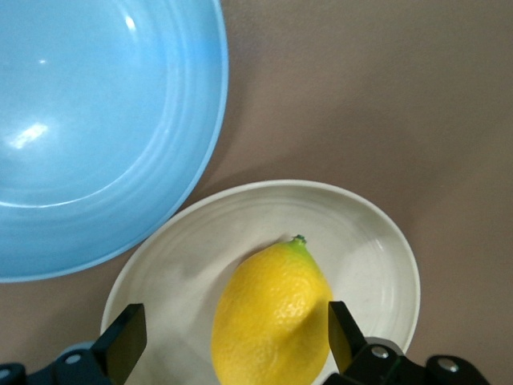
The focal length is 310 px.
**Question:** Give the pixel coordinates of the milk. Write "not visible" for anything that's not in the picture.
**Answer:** not visible

**Question:** Fingertips: closer than 5.7 cm to the lemon @ (272,315)? Write "not visible" for anything that's not in the picture.
**Answer:** Yes

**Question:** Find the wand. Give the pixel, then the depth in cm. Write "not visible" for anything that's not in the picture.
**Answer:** not visible

